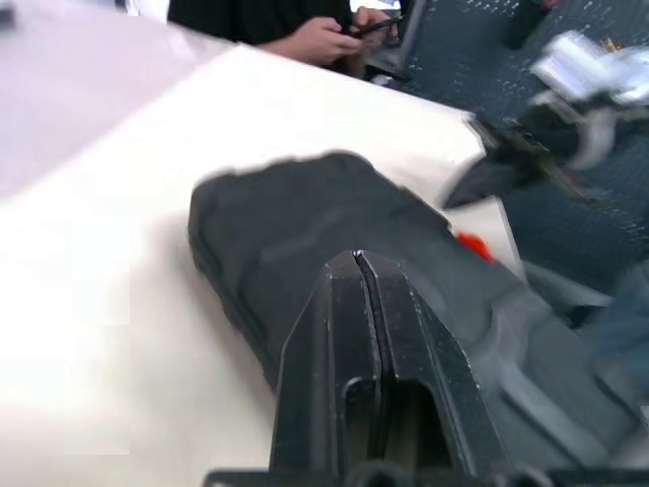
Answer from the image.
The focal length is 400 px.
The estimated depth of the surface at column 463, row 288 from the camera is 216 millimeters.
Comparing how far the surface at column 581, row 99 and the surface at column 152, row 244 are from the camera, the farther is the surface at column 581, row 99.
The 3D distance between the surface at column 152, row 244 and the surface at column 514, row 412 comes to 219 millimeters.
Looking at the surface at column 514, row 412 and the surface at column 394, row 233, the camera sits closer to the surface at column 514, row 412.
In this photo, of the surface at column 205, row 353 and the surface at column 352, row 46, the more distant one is the surface at column 352, row 46.
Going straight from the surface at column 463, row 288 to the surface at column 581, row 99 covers 189 millimeters.
